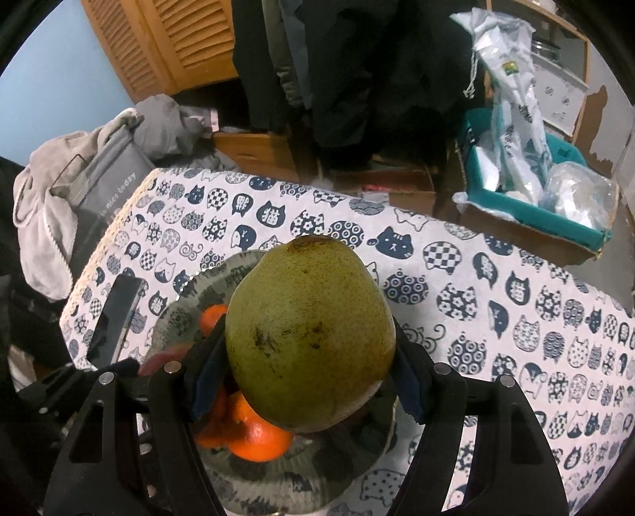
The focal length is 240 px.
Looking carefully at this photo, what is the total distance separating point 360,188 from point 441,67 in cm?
41.4

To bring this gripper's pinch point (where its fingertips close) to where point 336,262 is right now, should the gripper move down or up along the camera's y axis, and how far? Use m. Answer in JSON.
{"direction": "up", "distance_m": 0.034}

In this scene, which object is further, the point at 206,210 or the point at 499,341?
the point at 206,210

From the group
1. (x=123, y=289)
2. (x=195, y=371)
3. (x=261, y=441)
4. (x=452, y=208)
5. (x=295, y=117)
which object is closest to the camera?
(x=195, y=371)

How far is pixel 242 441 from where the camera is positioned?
5.52 inches

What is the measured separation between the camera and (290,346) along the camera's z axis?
0.07m

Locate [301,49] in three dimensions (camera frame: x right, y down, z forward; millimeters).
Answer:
(-10, -356, 308)

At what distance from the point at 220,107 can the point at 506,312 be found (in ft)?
3.27

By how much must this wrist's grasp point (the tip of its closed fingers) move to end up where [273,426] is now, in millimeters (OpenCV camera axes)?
(-26, 89, 19)

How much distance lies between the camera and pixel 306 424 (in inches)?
2.97

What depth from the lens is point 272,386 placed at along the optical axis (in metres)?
0.07

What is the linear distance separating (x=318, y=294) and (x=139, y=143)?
29.83 inches

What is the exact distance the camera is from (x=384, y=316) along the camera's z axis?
84mm

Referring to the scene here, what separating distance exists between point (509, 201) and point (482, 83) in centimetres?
28.5

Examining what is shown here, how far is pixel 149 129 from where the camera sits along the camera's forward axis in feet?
1.77

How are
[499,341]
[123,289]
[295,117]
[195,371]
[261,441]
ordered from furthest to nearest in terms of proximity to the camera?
[295,117] > [123,289] > [499,341] > [261,441] > [195,371]

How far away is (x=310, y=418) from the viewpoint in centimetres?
7.4

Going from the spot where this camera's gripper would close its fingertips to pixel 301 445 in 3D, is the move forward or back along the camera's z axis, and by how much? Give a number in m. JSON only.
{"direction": "forward", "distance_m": 0.044}

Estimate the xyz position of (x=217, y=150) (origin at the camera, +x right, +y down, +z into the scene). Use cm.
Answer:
(-33.2, -39.6, 80.6)

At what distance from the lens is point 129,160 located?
41.2cm

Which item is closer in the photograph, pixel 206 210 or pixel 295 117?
pixel 206 210

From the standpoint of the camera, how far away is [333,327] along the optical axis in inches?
2.88

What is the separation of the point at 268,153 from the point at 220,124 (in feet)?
0.84

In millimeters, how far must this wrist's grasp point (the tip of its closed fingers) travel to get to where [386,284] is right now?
118

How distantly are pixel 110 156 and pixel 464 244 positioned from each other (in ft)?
2.08

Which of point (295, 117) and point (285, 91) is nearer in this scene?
point (285, 91)

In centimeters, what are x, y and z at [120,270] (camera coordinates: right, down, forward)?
(-31.9, 2.4, 33.1)
